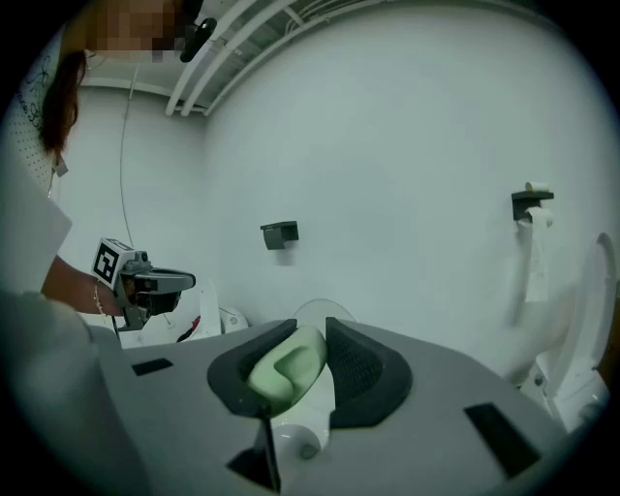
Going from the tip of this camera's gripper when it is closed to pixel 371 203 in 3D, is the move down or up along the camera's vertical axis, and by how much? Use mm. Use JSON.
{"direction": "up", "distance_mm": 231}

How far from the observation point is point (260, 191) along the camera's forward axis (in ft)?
2.774

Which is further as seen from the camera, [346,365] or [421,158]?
[421,158]

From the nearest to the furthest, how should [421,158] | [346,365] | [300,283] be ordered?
[346,365]
[421,158]
[300,283]

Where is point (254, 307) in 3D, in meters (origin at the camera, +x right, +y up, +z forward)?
(-0.450, -0.466, 1.063)

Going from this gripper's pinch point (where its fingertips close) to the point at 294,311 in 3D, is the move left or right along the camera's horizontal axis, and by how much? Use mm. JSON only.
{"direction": "left", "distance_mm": 102}

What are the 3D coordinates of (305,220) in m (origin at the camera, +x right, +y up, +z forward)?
(-0.030, 0.138, 0.718)

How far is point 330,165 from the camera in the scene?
0.606 m

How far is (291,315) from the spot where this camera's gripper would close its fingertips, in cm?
86.3

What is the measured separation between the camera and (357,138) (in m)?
0.523

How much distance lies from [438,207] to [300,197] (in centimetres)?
59.9

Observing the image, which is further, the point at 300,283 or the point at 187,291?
the point at 187,291

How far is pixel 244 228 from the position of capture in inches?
38.19

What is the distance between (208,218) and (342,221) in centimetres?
134.1

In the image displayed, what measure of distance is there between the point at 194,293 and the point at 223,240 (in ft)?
1.970

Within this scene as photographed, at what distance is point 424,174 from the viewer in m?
0.430

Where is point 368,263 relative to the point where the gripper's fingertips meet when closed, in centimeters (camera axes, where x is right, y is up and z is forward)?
(24.8, -1.4, 48.9)

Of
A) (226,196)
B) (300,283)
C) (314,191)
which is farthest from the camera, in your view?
(226,196)

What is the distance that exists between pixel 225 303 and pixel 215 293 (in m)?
0.747

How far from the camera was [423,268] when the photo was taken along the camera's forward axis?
48.4 cm

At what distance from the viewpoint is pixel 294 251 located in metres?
0.781

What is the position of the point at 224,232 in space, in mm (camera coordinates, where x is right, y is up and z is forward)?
(-738, 137, 1129)

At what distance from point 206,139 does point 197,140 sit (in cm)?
12.2

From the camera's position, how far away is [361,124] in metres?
0.501

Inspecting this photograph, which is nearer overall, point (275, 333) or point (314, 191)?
point (275, 333)

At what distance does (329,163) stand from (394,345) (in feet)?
2.289

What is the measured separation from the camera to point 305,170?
2.208ft
